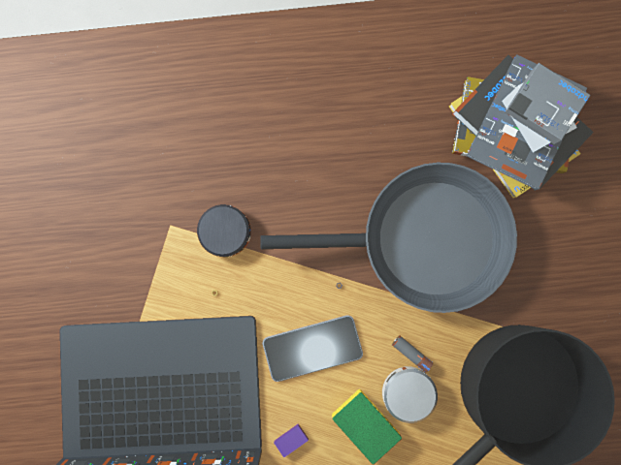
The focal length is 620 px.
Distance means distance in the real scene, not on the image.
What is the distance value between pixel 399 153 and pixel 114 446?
0.670m

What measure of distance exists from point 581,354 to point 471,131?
15.28 inches

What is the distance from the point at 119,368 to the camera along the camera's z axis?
3.322 ft

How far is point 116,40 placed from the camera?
41.78 inches

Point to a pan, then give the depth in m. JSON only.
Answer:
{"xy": [431, 237], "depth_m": 1.028}

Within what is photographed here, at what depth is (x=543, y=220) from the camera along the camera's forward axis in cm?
103.1

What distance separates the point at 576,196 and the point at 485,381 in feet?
1.124

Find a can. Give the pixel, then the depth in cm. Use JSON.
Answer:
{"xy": [223, 231], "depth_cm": 100.2}

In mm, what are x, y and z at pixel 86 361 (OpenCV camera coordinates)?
(-365, 212, 1014)

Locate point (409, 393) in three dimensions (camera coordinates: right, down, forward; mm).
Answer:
(157, 255, 981)

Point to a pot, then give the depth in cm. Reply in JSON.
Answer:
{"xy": [536, 396], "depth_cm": 100.9}

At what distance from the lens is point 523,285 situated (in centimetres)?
102.5

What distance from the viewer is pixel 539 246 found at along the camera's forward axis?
3.375 ft

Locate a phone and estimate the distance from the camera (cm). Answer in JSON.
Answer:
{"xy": [312, 348], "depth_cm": 101.4}

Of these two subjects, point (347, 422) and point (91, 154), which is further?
point (91, 154)

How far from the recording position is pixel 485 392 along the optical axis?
1.010 meters

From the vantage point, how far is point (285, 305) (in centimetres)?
102.8

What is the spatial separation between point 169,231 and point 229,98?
0.808 feet

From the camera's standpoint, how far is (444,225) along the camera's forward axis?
3.376ft
